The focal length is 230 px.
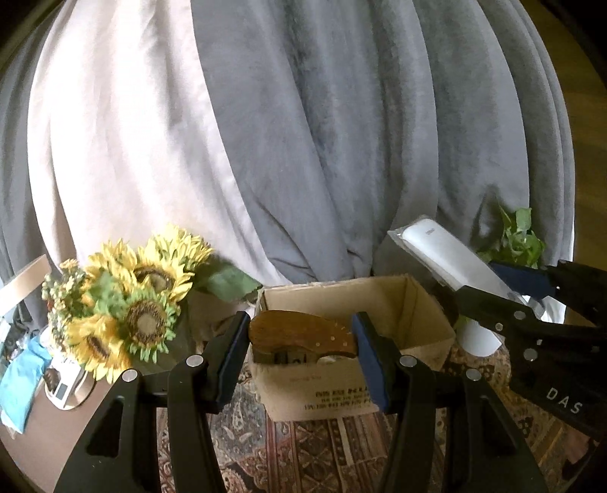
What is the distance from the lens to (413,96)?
0.23 metres

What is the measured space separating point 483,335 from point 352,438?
27.5cm

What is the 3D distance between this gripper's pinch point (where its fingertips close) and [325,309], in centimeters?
23.3

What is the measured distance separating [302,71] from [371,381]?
34.9 cm

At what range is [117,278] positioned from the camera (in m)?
0.20

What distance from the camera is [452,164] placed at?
0.33m

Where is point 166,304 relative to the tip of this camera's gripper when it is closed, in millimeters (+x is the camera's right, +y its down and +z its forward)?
(-133, 12, 69)

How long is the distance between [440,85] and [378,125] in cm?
15.9

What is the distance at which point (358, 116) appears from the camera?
0.28m

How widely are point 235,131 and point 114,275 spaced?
25.9 centimetres

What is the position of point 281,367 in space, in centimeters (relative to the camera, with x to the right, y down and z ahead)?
(-2.0, 10.9, 21.0)

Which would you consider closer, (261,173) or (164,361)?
(164,361)

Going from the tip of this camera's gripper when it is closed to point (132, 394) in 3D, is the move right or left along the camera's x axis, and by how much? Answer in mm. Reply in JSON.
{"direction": "left", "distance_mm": 54}

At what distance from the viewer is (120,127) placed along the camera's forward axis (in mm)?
251

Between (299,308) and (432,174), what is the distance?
285 mm

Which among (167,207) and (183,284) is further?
(167,207)

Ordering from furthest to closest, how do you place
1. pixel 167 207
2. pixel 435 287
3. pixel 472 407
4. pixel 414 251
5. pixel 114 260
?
pixel 435 287 > pixel 167 207 > pixel 114 260 > pixel 414 251 > pixel 472 407

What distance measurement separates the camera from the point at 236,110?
0.28 meters

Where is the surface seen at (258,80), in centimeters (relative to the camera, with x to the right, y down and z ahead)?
(-5.6, -22.8, 23.5)

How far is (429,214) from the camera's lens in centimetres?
31.4

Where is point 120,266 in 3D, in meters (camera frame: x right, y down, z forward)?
(-0.205, 0.011, 0.207)

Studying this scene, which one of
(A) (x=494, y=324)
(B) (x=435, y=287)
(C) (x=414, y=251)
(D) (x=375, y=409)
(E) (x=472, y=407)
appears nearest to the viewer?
(E) (x=472, y=407)

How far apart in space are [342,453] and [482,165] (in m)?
0.48

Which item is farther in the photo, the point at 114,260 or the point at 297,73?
the point at 297,73

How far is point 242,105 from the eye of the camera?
266 mm

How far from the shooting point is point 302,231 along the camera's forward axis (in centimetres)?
35.1

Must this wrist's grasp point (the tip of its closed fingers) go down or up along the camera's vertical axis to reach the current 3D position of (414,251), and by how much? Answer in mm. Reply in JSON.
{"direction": "up", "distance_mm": 38}
